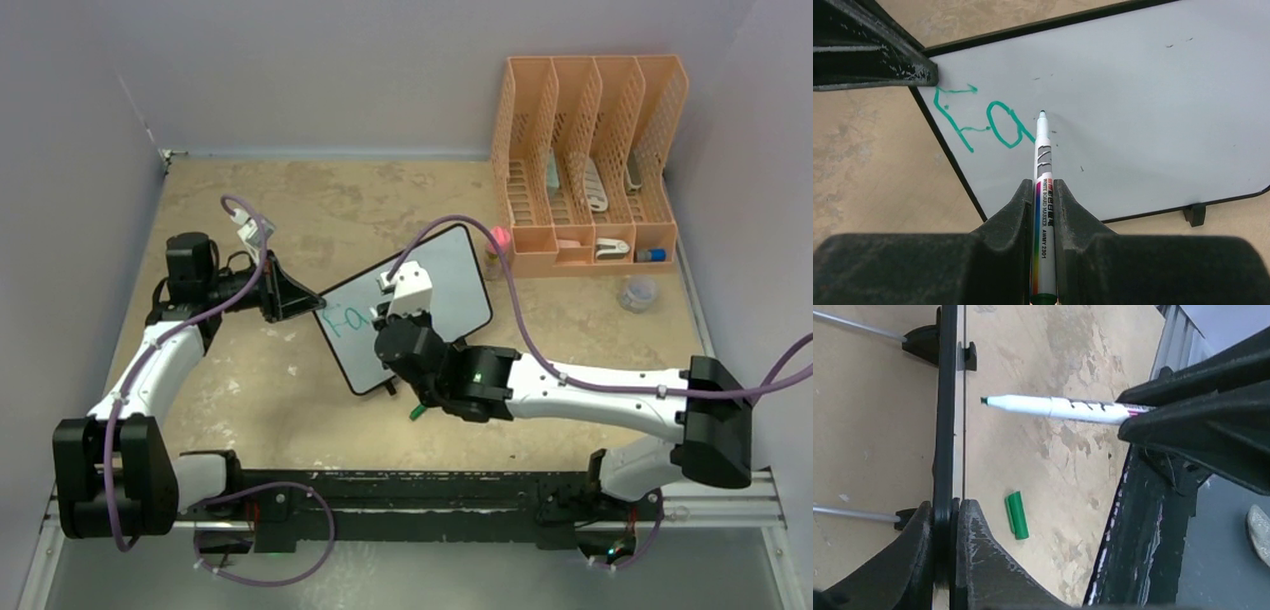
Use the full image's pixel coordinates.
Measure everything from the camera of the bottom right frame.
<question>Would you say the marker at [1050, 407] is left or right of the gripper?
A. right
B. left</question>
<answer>A</answer>
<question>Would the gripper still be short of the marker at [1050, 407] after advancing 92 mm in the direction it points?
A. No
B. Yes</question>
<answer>A</answer>
